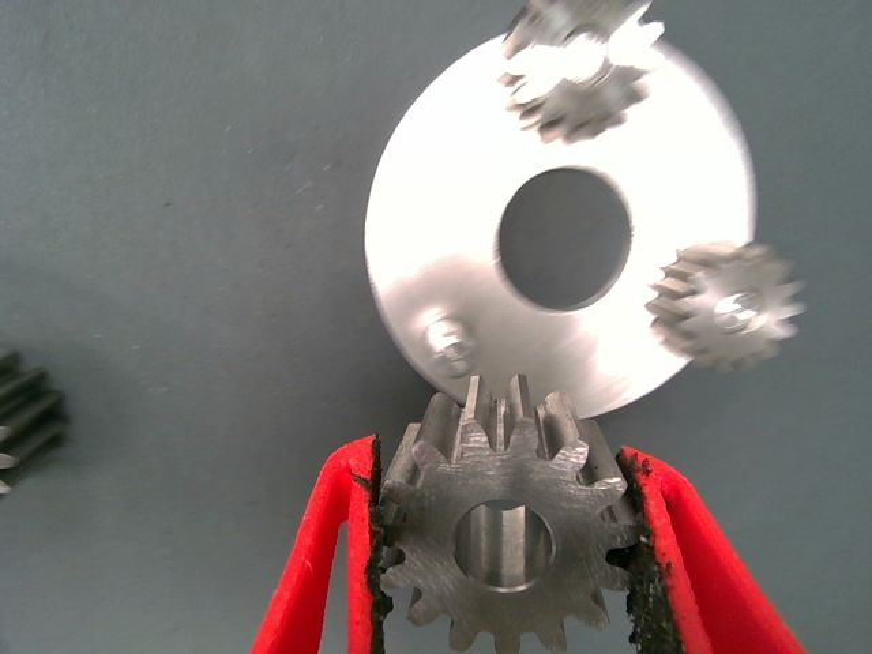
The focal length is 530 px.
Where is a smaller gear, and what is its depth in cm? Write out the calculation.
Location: (579, 55)
Opposite edges: (507, 70), (646, 70)
Apparent size = 646 − 507 = 139 px
Real size ≈ 3.9 cm
Distance = focal length × real size ÷ apparent size = 530 × 3.9 ÷ 139 = 14.9 cm
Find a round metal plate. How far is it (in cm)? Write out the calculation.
Location: (458, 156)
Opposite edges: (367, 221), (753, 234)
Apparent size = √((753 − 367)² + (234 − 221)²) = 386 px
Real size ≈ 14.3 cm
Distance = focal length × real size ÷ apparent size = 530 × 14.3 ÷ 386 = 19.6 cm
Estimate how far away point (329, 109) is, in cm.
17.6
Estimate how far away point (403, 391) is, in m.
0.205
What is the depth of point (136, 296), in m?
0.186
